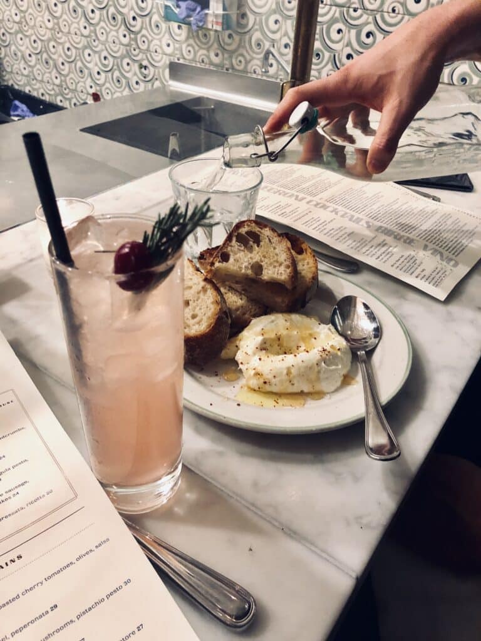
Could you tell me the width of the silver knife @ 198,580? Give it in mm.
21 millimeters

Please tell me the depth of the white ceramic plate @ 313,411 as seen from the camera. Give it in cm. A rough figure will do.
53 centimeters

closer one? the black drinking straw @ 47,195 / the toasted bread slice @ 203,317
the black drinking straw

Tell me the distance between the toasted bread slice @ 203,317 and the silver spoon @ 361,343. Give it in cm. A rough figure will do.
13 centimeters

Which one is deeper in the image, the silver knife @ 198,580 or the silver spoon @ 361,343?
the silver spoon

